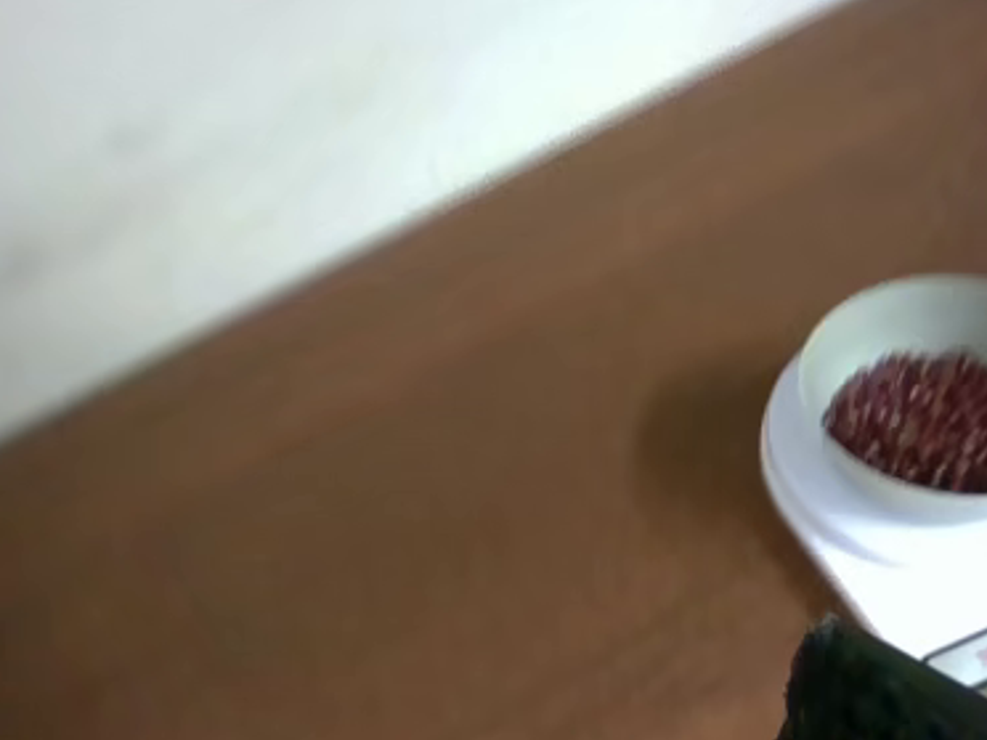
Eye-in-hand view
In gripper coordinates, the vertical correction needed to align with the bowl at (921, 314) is 93 millimeters down.
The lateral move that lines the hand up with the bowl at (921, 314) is 252 millimeters to the right.
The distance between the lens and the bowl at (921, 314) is 415 millimeters.
